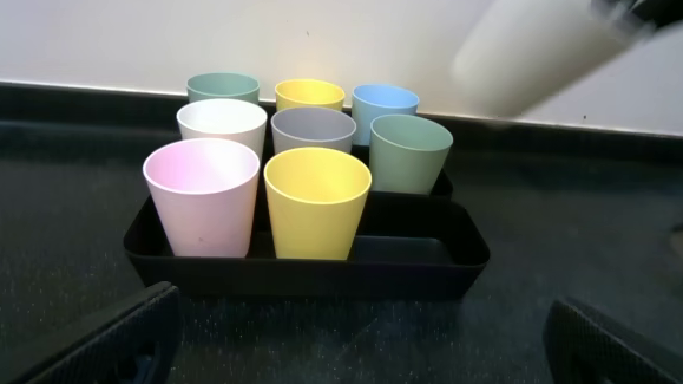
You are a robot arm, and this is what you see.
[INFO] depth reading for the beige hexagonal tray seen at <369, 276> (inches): Can't see any beige hexagonal tray
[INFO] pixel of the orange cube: Not in this picture
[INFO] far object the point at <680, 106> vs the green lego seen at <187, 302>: No green lego visible
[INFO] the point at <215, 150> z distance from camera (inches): 11
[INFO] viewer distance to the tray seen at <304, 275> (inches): 10
